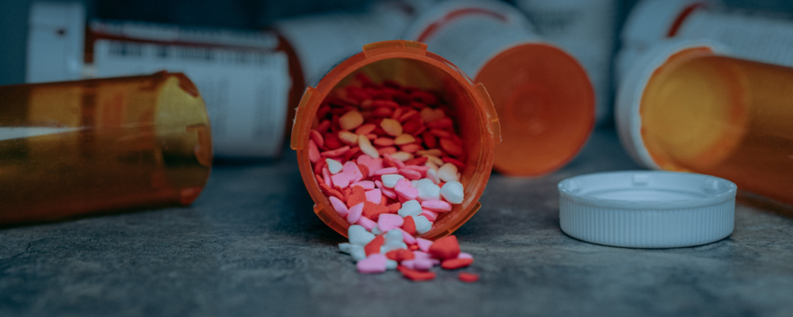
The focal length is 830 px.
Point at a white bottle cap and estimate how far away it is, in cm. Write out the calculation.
Pixel: (647, 208)
Edges: (560, 207), (734, 210)
Size in pixels = √((734 - 560)² + (210 - 207)²) = 174 px
True size ≈ 3.7 cm
Depth = focal length · true size / size in pixels = 830 · 3.7 / 174 = 17.6 cm
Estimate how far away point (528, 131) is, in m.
0.255
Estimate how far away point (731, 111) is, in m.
0.222
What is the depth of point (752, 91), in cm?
21.6
